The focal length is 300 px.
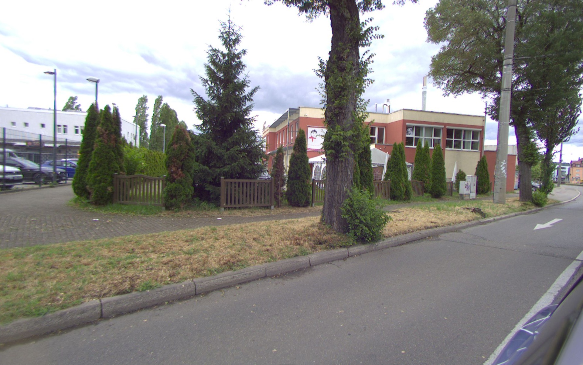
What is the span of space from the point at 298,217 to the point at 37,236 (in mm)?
5833

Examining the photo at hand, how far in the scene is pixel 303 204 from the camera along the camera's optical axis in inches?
471

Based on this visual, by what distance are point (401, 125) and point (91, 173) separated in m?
24.0

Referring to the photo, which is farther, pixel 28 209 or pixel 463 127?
pixel 463 127

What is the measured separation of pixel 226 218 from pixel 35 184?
1516 centimetres

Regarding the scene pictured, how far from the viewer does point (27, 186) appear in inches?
616

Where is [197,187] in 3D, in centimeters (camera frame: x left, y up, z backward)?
(348, -30, -1166)

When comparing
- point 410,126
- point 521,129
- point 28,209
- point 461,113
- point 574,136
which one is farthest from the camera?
point 410,126

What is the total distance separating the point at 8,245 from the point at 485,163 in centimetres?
2876

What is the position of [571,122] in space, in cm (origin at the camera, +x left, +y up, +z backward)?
(-2015, 384, -2140)

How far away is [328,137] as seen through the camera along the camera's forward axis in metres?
6.57

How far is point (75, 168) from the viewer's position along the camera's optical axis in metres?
10.4

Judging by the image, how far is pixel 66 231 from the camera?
655cm

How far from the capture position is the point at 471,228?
31.7ft

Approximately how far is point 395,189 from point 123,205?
1262 cm

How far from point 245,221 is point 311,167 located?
4433 millimetres

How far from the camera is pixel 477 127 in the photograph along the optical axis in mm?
27900

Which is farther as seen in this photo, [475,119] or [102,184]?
[475,119]

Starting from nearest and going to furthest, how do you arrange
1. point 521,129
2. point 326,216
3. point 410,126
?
point 326,216 → point 521,129 → point 410,126

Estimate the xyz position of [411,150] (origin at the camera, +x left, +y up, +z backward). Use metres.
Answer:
(-10.97, 2.45, -26.63)

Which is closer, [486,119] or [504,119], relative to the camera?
[504,119]

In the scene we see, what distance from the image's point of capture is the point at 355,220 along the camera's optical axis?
633cm

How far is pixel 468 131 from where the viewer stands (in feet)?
92.4
